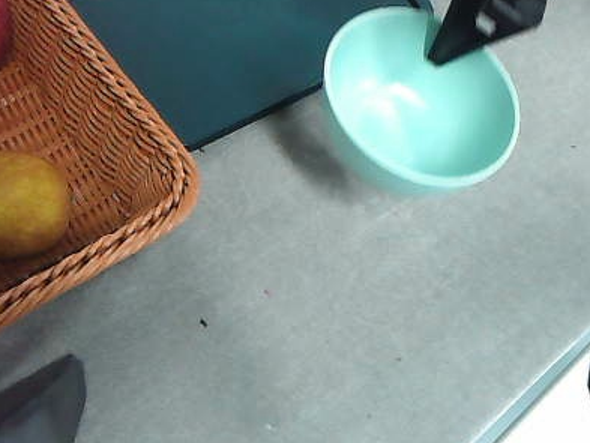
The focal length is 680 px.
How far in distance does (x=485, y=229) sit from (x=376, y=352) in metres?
0.127

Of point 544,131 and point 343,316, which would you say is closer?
point 343,316

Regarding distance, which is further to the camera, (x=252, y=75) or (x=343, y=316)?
(x=252, y=75)

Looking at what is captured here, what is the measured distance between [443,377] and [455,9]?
229mm

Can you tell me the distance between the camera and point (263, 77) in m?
0.498

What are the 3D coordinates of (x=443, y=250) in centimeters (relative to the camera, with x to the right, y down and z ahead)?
(10.2, 2.0, 46.3)

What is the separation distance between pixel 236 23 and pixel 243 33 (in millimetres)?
11

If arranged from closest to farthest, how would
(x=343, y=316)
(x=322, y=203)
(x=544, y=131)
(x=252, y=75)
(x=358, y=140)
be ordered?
(x=358, y=140), (x=343, y=316), (x=322, y=203), (x=252, y=75), (x=544, y=131)

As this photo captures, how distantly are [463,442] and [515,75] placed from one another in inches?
11.91

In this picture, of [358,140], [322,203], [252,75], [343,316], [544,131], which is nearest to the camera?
[358,140]

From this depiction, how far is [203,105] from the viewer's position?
476mm

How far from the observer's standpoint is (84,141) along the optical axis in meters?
0.434

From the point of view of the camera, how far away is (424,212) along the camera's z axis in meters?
0.474

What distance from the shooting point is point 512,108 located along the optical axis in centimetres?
42.8

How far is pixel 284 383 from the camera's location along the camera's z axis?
0.403 m

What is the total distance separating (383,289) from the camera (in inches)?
17.38

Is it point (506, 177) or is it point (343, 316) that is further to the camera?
point (506, 177)

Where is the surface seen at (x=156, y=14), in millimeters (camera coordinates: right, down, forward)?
(-101, -152, 506)

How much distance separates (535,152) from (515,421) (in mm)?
209

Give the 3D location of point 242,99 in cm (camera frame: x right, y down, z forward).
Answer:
(-3.7, -8.6, 48.5)

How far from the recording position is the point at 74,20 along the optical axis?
1.377 feet

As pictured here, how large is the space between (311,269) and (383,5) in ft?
0.813

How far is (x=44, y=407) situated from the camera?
11.0 cm
